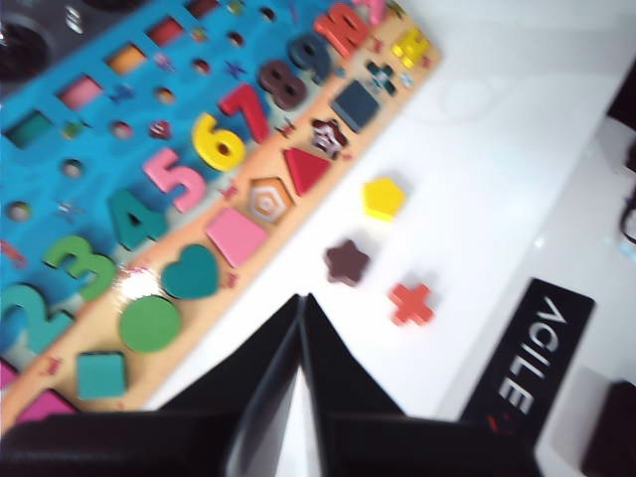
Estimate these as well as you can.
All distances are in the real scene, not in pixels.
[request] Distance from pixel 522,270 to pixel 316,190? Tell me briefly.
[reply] Around 22.6cm, point to point.
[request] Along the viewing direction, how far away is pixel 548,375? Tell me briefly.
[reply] 43.6cm from the camera.
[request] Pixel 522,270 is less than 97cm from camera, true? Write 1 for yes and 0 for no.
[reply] 1
